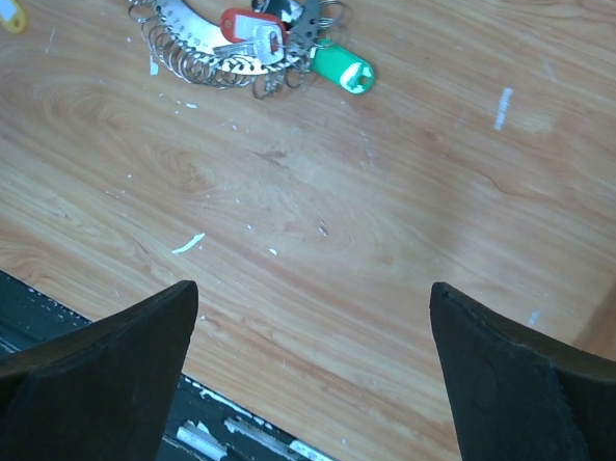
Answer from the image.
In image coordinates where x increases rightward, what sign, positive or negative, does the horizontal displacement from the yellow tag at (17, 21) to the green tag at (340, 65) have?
Positive

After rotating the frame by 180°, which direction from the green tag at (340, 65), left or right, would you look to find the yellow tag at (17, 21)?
Right

